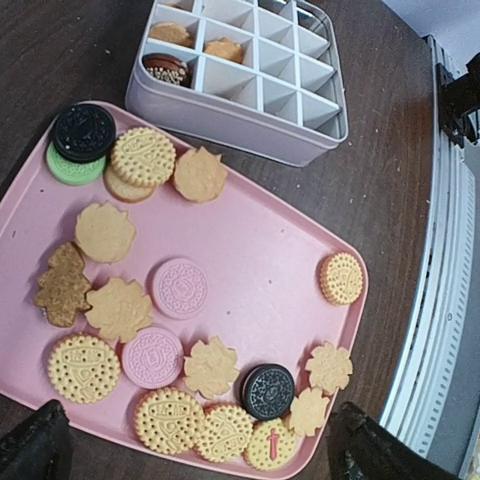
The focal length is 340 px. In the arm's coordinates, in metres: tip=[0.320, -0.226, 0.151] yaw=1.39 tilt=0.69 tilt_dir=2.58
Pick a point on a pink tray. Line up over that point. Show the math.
Pink tray: pixel (258, 249)
Spot straight below the gripper: (141, 366)
Offset right in the image ≈ 0.092 m
Offset up in the image ≈ 0.090 m
Image right, in the arm's axes = (cos(yaw), sin(yaw)) = (cos(1.39), sin(1.39)) = (0.180, 0.984)
Image up, in the arm's axes = (-sin(yaw), cos(yaw)) = (-0.984, 0.180)
Move = offset right × image right + offset up × image up = 0.092 × (0.180, 0.984) + 0.090 × (-0.984, 0.180) = (-0.072, 0.107) m
Goal = tip + move = (0.320, -0.226) + (-0.072, 0.107) = (0.248, -0.119) m
Length of the move = √((-0.072)² + 0.107²) = 0.129 m
Lined up before moving (within 0.02 m)? 0.129 ≥ 0.02, so no
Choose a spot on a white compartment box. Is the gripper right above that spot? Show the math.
White compartment box: pixel (273, 105)
Spot straight below the gripper: (141, 366)
Offset right in the image ≈ 0.098 m
Offset up in the image ≈ 0.209 m
Image right, in the arm's axes = (cos(yaw), sin(yaw)) = (cos(1.39), sin(1.39)) = (0.180, 0.984)
Image up, in the arm's axes = (-sin(yaw), cos(yaw)) = (-0.984, 0.180)
Move = offset right × image right + offset up × image up = 0.098 × (0.180, 0.984) + 0.209 × (-0.984, 0.180) = (-0.188, 0.134) m
Goal = tip + move = (0.320, -0.226) + (-0.188, 0.134) = (0.132, -0.092) m
Length of the move = √((-0.188)² + 0.134²) = 0.231 m
Lined up (within 0.02 m)? 0.231 ≥ 0.02, so no
